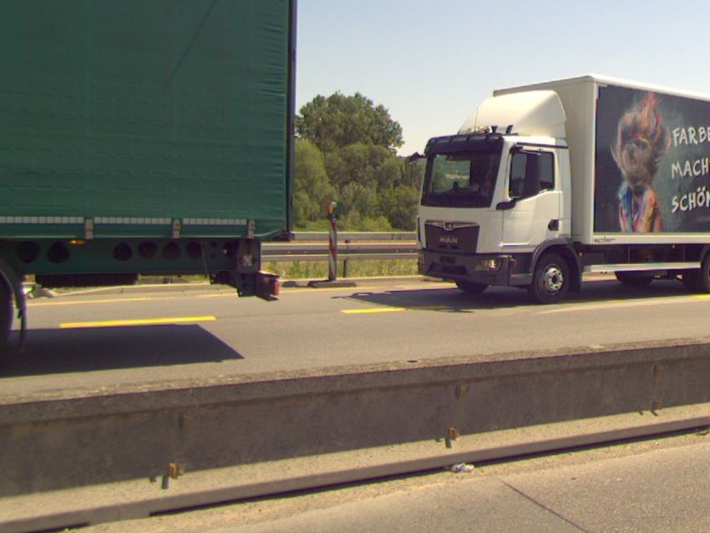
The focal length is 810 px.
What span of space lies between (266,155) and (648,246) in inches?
350

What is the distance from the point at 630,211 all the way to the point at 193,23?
833 centimetres

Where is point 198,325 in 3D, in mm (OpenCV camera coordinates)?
(-1783, 646, 9941)

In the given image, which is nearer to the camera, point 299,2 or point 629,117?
point 299,2

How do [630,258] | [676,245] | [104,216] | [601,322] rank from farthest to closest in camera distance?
[676,245] > [630,258] > [601,322] > [104,216]

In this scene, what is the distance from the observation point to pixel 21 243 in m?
7.69

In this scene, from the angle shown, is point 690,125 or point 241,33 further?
point 690,125

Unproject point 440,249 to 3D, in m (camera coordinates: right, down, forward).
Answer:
(1.36, -0.26, 12.77)

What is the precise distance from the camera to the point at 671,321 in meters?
9.91

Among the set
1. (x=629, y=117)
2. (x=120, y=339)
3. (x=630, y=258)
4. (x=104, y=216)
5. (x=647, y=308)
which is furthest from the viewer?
(x=630, y=258)

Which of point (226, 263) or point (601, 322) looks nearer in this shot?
point (226, 263)

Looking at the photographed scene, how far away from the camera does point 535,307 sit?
11402 millimetres

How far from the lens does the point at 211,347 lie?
845 centimetres

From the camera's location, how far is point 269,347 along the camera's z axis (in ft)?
27.5

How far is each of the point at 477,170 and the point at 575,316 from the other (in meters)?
4.38

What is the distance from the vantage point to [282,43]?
7907mm

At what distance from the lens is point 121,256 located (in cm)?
803

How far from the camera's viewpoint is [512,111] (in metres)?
12.6

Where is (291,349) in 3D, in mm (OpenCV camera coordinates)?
(-604, 786, 8322)

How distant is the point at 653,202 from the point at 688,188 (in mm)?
967

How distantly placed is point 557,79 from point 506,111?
4.00ft

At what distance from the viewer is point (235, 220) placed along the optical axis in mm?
7945

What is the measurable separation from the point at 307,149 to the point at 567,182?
229 inches
